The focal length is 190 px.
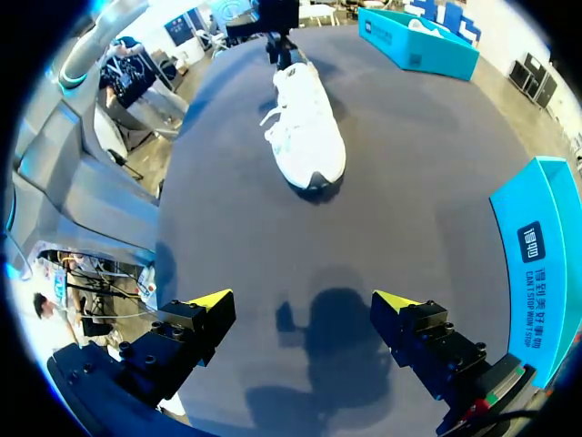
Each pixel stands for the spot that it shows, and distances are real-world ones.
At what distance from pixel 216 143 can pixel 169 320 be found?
377 mm

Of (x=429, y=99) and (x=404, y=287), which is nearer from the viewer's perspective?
(x=404, y=287)

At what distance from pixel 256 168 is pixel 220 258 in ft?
0.515

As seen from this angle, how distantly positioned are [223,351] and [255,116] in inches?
17.49

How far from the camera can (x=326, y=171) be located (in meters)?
0.224

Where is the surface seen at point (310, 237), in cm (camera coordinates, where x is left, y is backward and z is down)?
(-0.9, -25.7, 1.8)

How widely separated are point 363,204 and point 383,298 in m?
0.177

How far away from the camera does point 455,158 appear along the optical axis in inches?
9.94

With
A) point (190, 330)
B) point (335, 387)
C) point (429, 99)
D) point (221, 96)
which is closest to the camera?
point (190, 330)

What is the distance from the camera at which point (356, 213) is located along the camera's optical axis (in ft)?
0.842

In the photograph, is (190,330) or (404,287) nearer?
(190,330)

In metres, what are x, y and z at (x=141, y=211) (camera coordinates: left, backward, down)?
(0.584, -0.505, -0.045)

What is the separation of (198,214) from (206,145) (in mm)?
165

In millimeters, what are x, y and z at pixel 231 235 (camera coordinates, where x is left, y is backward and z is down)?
(110, -278, 17)

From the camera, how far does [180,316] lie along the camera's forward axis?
6.3 centimetres

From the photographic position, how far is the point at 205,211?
0.986ft

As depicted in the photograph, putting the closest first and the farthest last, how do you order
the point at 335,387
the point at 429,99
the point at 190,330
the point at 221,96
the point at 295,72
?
the point at 190,330
the point at 335,387
the point at 295,72
the point at 429,99
the point at 221,96

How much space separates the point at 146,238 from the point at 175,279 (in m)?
0.468

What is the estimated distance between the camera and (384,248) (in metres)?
0.236

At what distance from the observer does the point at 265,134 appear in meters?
0.307

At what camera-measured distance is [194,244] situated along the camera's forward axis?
28.6cm

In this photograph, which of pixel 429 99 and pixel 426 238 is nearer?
pixel 426 238

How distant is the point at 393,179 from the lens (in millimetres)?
261
